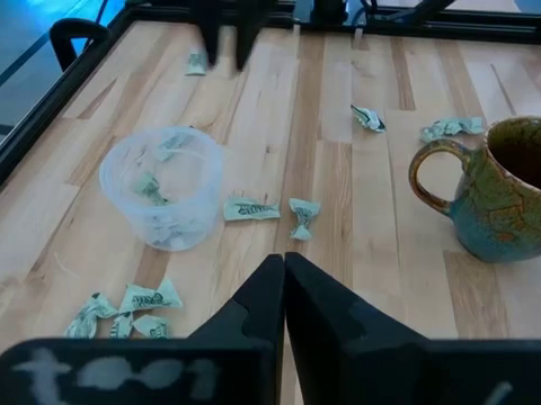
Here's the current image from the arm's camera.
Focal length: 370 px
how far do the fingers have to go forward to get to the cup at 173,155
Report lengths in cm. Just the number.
26.8
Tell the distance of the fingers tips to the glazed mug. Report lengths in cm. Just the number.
24.5
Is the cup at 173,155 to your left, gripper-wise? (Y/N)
Y.
